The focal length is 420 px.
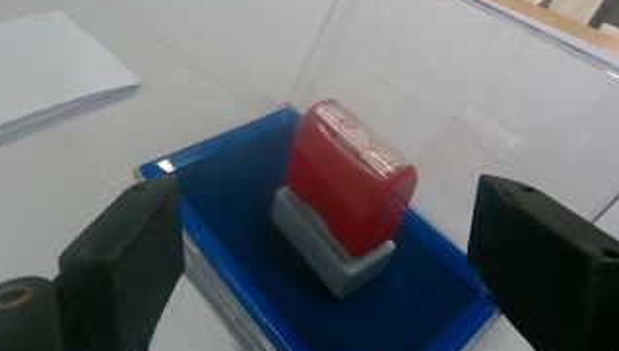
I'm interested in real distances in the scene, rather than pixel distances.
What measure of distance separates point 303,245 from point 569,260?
0.318ft

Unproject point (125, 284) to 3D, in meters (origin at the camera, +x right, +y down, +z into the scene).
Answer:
(-0.030, 0.018, 0.067)

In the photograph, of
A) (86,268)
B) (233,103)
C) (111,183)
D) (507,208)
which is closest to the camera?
(86,268)

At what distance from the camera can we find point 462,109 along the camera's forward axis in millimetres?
179

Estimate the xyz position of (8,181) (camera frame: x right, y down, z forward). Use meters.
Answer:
(-0.132, 0.003, 0.178)

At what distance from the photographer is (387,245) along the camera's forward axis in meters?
0.15

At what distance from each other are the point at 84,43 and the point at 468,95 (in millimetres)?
225

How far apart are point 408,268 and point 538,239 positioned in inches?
3.50

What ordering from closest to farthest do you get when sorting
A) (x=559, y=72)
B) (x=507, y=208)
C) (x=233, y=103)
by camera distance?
(x=507, y=208), (x=559, y=72), (x=233, y=103)

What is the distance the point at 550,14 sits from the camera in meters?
0.46

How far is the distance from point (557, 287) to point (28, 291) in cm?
8.7

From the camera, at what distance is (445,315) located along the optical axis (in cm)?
15.2

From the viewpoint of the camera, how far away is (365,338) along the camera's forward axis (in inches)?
5.56

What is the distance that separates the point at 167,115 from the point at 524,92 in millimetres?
170

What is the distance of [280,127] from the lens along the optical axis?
209mm

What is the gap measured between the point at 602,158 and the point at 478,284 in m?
0.06

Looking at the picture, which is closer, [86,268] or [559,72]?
[86,268]

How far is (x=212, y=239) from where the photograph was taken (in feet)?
0.52

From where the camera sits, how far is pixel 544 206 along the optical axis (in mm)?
84

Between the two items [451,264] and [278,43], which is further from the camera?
[278,43]

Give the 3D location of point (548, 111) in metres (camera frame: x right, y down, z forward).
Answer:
(0.086, -0.023, 0.157)

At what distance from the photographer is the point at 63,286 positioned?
6.4cm

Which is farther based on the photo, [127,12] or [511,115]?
[127,12]
